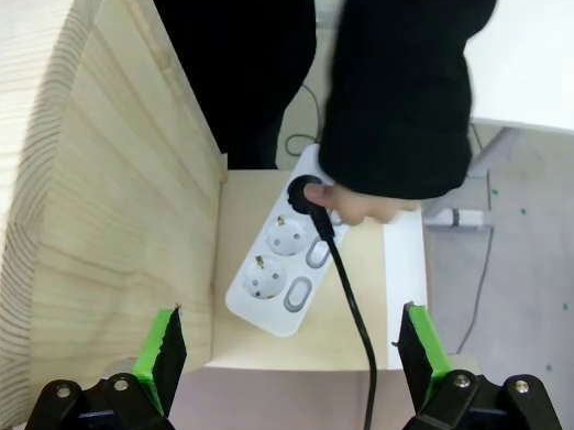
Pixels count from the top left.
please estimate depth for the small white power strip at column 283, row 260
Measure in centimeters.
Roughly 34.1cm
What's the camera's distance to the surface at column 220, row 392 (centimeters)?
Roughly 39.3cm
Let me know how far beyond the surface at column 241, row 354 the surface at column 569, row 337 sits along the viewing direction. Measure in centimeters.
Roughly 82.0cm
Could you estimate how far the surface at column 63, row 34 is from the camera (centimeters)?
Roughly 11.3cm
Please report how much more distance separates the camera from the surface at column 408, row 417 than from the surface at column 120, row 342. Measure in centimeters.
Roughly 20.7cm
